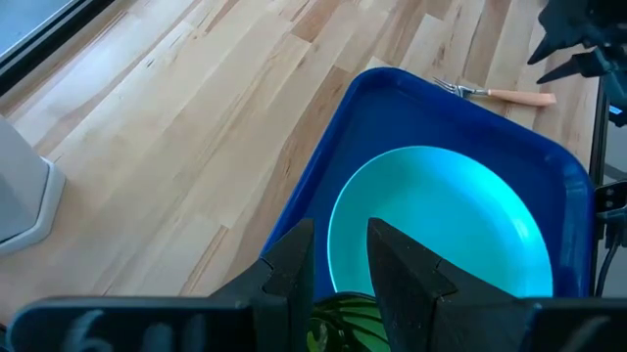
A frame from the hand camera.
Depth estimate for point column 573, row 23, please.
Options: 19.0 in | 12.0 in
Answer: 12.0 in
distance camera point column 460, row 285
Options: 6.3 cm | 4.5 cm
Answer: 6.3 cm
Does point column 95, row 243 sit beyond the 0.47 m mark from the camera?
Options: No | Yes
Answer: No
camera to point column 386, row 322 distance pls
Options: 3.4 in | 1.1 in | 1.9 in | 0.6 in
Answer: 3.4 in
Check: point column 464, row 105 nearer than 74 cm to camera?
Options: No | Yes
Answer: Yes
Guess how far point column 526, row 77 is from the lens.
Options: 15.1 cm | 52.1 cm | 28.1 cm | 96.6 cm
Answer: 52.1 cm
